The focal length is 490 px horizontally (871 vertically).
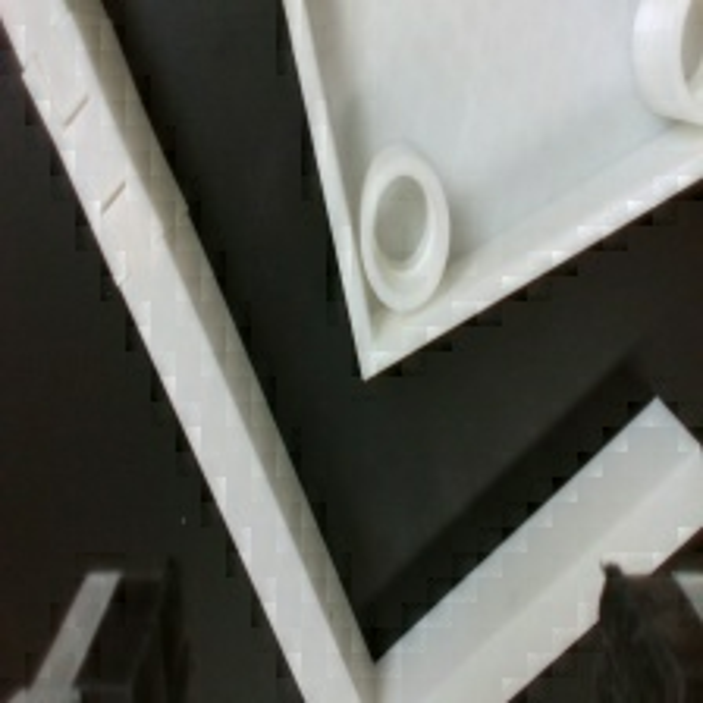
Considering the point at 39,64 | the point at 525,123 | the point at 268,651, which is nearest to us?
the point at 39,64

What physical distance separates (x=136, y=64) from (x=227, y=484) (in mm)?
99

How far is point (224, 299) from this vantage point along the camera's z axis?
212 mm

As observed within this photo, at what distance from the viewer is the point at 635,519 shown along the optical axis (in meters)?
0.20

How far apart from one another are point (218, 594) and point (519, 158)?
174mm

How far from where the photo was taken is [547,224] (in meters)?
0.19

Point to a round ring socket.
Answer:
(403, 214)

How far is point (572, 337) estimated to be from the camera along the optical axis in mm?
217

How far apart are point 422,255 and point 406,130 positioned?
0.03 m

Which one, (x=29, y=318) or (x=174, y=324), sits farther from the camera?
(x=29, y=318)

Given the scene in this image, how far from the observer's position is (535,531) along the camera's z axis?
0.23m

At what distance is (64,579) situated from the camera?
0.23 meters

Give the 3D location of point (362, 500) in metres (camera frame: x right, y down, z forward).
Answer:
(0.003, 0.040, 0.229)

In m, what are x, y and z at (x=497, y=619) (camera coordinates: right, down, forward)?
(0.062, 0.067, 0.217)

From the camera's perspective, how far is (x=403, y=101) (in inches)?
7.71

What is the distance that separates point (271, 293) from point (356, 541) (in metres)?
0.08

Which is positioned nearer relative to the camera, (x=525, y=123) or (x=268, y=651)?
(x=525, y=123)

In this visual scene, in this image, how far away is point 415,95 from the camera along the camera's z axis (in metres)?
0.20
